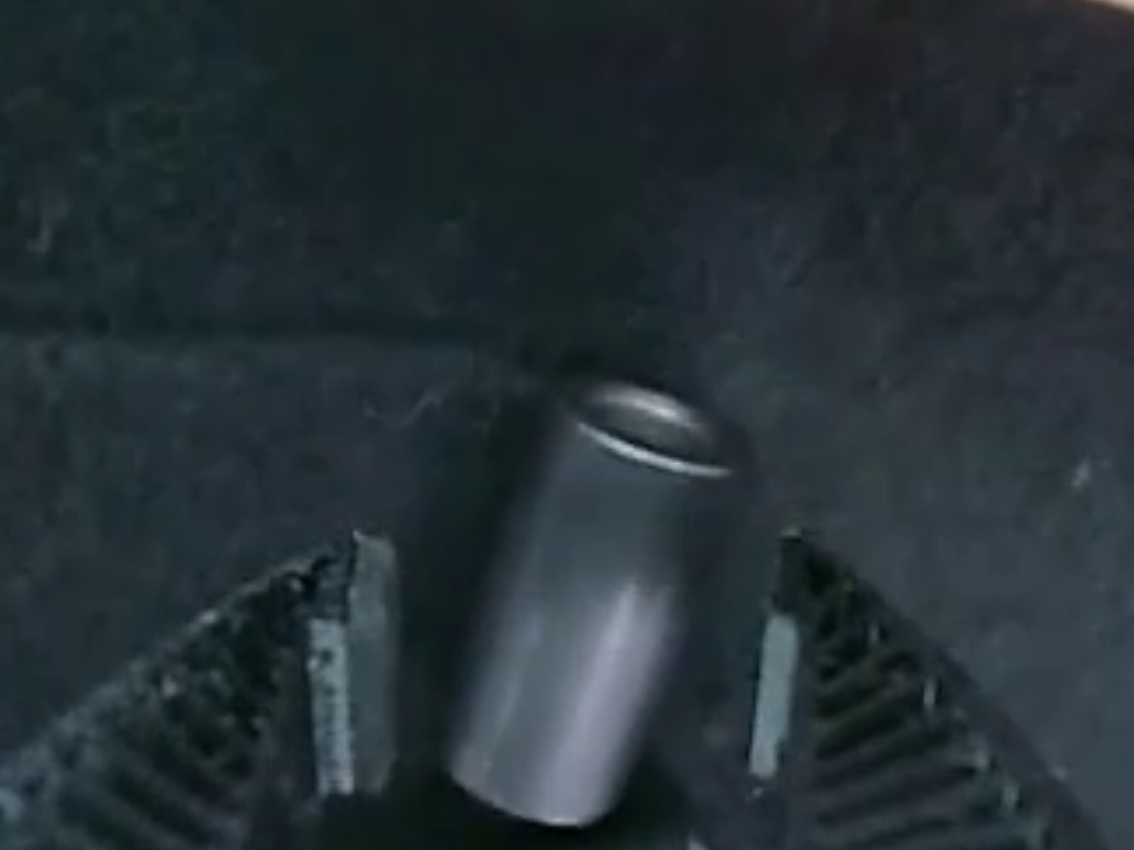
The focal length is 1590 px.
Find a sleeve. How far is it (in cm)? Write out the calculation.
Position in the image: (589, 543)
Edge pixels: (509, 812), (660, 394)
Size in the image = √((660 − 509)² + (812 − 394)²) = 444 px
Physical size ≈ 3.8 cm
Distance = focal length × physical size / size in the image = 1590 × 3.8 / 444 = 13.6 cm
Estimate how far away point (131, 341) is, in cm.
15.5
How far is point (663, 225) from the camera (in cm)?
14.3
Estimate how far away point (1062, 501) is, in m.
0.14
